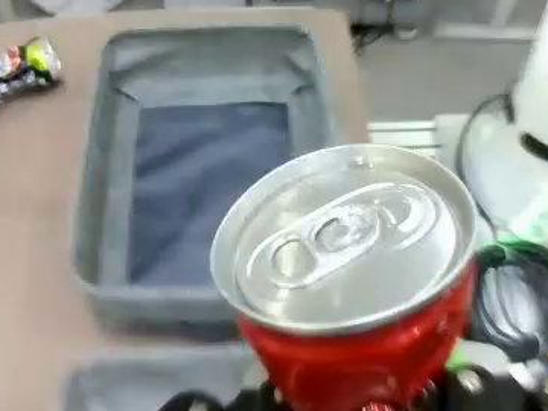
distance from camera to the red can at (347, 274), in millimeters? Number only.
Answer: 95
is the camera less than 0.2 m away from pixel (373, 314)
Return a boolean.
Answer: true
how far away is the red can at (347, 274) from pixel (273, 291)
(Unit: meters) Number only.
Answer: 0.013
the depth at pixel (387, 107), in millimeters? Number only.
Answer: 1723
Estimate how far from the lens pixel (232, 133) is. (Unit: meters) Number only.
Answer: 0.563
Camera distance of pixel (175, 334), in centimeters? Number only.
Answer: 46.3
